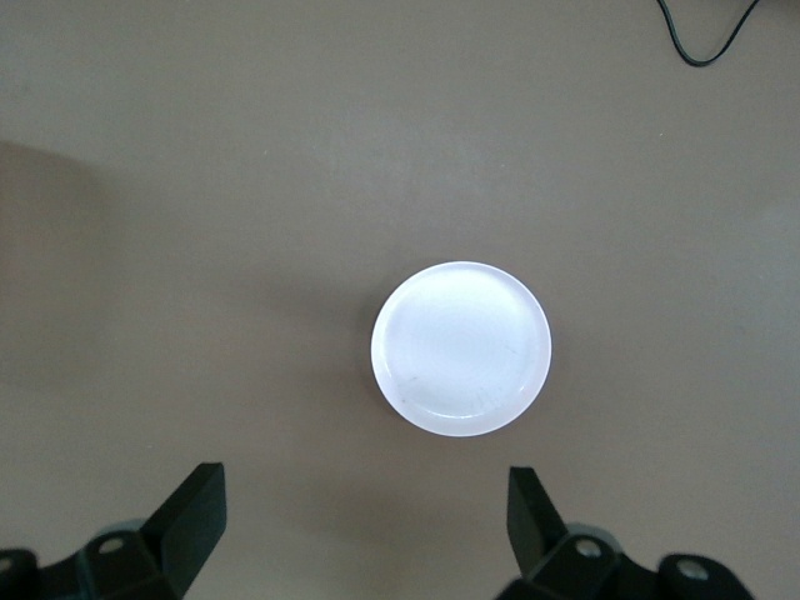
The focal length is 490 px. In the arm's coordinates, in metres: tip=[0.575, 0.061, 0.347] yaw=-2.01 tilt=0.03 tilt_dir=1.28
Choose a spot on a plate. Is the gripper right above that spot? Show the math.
Plate: pixel (463, 331)
Where the gripper would land: (398, 319)
Error right in the image ≈ 0.068 m
Error up in the image ≈ -0.015 m
Image right, in the arm's axes = (cos(yaw), sin(yaw)) = (cos(-2.01), sin(-2.01)) = (-0.425, -0.905)
Image up, in the arm's axes = (-sin(yaw), cos(yaw)) = (0.905, -0.425)
Move = error right · image right + error up · image up = 0.068 · (-0.425, -0.905) + (-0.015) · (0.905, -0.425) = (-0.042, -0.055) m
New position = tip + move = (0.575, 0.061) + (-0.042, -0.055) = (0.533, 0.006) m
Distance to move = √((-0.042)² + (-0.055)²) = 0.069 m
Lined up (within 0.02 m)? 0.069 ≥ 0.02, so no
